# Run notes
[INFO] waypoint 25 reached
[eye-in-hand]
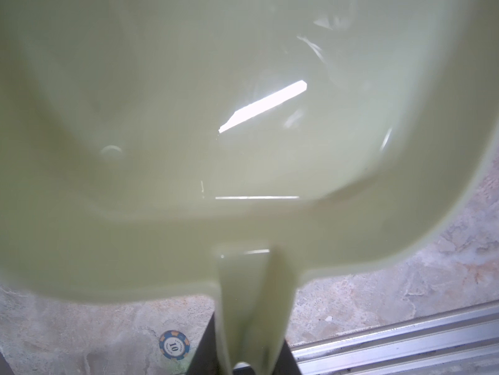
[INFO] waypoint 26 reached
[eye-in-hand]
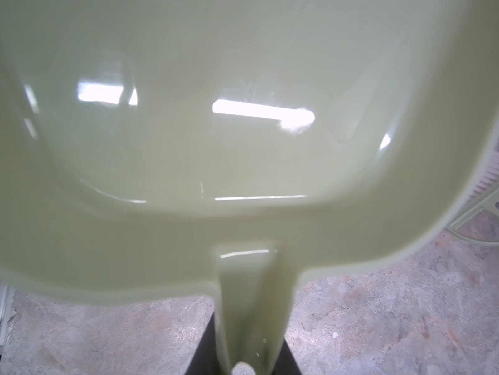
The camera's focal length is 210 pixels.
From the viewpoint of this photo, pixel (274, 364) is six centimetres away.
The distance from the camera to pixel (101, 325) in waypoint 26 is twenty-four centimetres.
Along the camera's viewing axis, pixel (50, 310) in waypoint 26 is twenty-three centimetres out.
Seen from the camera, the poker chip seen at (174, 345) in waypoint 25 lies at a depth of twenty-five centimetres.
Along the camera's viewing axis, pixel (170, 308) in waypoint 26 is twenty-five centimetres out.
